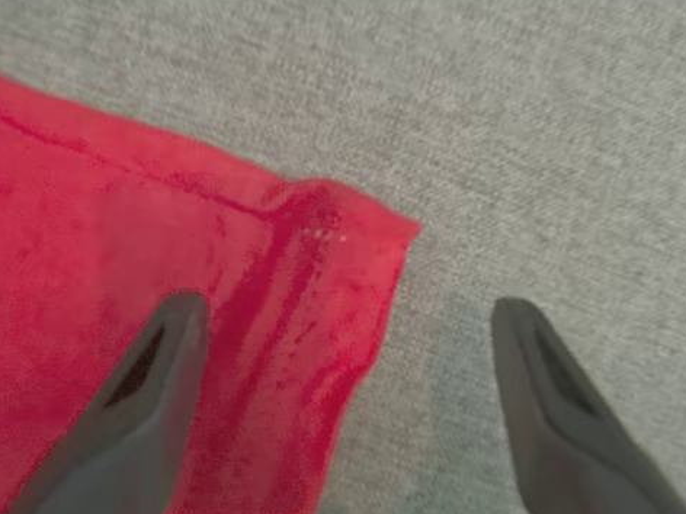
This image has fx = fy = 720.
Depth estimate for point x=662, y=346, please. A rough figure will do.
13 centimetres, roughly.
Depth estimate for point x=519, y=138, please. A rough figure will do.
13 centimetres, roughly.
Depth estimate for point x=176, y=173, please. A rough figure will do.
12 centimetres, roughly.
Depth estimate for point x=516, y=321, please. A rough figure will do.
10 centimetres, roughly.
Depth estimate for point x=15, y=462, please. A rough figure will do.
12 centimetres, roughly.
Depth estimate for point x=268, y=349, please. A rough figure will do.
12 centimetres, roughly.
